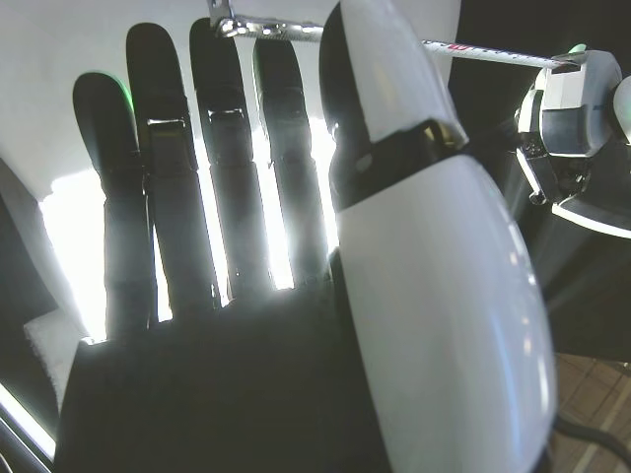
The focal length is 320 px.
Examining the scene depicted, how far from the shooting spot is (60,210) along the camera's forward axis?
0.928ft

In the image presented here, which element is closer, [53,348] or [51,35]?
[51,35]

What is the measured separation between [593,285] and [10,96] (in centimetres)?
102.3

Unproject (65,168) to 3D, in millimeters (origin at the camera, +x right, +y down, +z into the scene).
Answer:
(-223, -76, 266)

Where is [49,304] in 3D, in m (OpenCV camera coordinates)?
(-0.485, 0.092, 0.545)

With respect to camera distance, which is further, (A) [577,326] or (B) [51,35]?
(A) [577,326]

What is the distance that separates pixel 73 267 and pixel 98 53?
8.44 inches

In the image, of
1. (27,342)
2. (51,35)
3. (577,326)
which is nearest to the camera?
(51,35)

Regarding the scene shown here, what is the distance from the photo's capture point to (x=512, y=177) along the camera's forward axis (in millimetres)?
686

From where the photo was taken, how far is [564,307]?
75.5 cm

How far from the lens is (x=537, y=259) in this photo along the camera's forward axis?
2.417ft

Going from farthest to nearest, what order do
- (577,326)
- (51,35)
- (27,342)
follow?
(577,326), (27,342), (51,35)

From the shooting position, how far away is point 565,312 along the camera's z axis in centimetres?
75.9

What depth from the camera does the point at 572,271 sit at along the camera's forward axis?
2.343ft

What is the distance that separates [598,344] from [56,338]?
47.79 inches

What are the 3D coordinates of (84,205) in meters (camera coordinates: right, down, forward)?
(-0.226, -0.047, 0.295)

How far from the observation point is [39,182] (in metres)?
0.26

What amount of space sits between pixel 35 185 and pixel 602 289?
1.02 meters

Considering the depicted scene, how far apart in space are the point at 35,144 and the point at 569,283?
97.7cm

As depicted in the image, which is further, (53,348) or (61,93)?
(53,348)

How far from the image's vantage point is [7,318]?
507 mm

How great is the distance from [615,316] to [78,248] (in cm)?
105.5

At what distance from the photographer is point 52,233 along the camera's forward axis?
0.952ft
